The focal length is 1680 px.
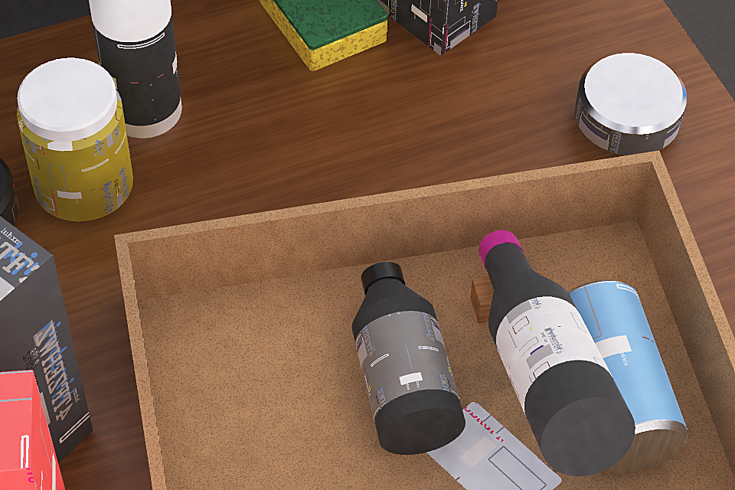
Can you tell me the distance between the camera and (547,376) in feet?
3.418

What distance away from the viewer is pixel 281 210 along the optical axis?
119.0 centimetres

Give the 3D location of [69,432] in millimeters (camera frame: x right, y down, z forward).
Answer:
(-203, 127, 1139)

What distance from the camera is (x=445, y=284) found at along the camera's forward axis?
1.243 meters

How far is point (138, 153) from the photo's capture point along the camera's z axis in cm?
131.4

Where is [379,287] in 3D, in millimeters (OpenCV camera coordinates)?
(8, 30, 1182)

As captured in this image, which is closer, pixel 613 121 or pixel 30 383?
pixel 30 383

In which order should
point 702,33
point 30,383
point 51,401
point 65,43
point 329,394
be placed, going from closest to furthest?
point 30,383
point 51,401
point 329,394
point 65,43
point 702,33

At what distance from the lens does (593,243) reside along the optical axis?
126.8cm

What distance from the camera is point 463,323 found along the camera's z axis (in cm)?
122.3

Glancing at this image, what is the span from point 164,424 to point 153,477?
107 mm

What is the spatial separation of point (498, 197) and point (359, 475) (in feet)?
0.750

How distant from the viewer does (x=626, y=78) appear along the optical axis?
1323mm

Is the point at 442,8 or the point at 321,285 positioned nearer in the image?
the point at 321,285

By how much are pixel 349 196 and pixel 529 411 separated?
0.307m

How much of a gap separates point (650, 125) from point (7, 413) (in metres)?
0.581

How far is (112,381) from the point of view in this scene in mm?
1192

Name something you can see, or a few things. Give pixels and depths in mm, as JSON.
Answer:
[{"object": "bottle", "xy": [553, 364], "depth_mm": 1046}, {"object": "can", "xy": [630, 103], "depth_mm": 1308}]
